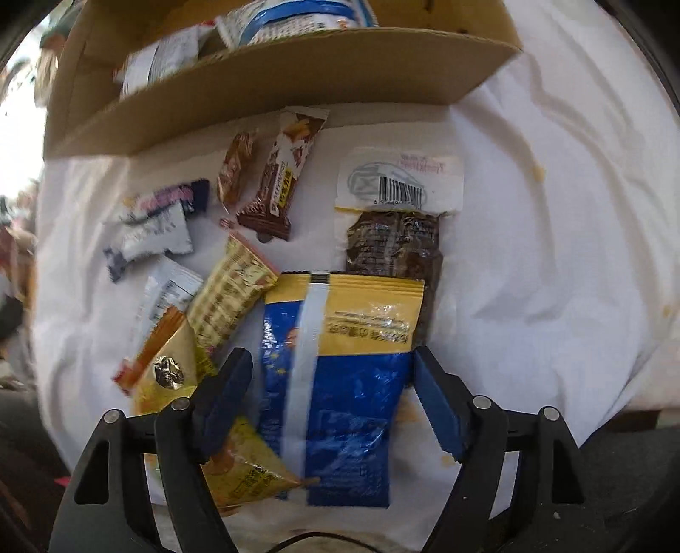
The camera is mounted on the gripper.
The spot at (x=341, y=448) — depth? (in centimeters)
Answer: 9.2 cm
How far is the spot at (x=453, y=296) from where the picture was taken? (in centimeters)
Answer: 11.5 cm
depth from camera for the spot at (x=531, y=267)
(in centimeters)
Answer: 10.7 cm
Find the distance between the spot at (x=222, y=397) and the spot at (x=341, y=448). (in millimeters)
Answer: 53 mm
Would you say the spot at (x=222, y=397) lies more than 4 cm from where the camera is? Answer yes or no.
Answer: Yes
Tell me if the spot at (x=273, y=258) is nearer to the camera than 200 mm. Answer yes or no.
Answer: Yes
